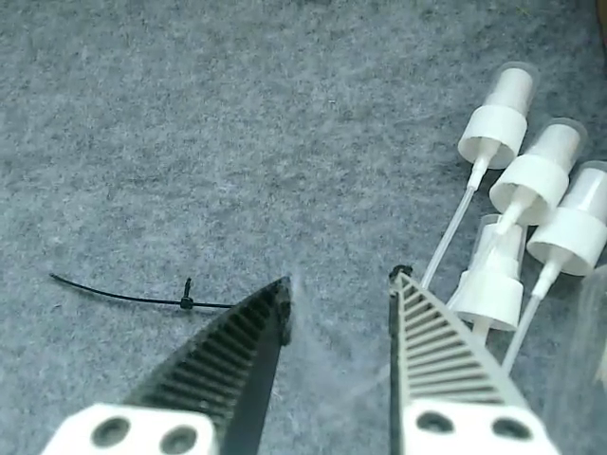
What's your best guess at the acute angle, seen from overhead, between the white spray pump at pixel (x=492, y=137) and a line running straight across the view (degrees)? 62°
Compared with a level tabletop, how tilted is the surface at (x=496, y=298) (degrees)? 11°
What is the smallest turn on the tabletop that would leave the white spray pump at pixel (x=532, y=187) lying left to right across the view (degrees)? 48°
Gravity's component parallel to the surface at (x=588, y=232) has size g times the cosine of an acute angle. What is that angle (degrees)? 74°
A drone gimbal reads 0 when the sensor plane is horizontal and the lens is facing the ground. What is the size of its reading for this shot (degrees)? 18°
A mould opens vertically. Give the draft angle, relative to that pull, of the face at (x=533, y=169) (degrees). 77°
